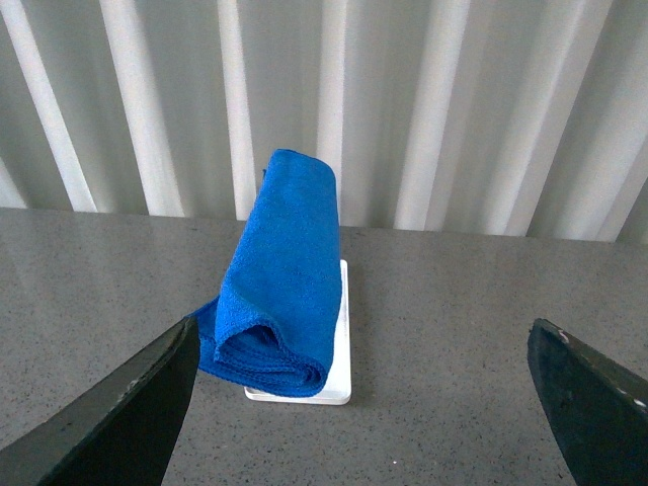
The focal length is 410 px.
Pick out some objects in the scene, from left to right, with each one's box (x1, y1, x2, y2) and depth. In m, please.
1. white curtain: [0, 0, 648, 243], 0.624 m
2. white plastic board: [245, 260, 351, 405], 0.413 m

